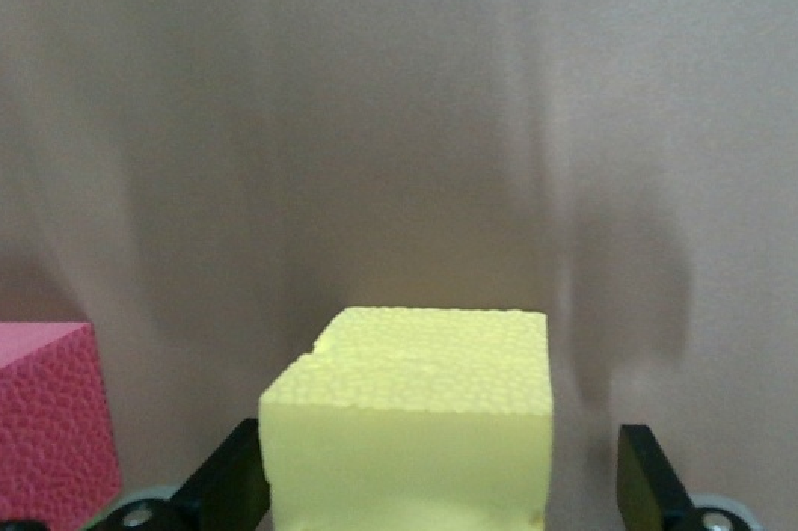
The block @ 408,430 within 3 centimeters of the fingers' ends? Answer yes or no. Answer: no
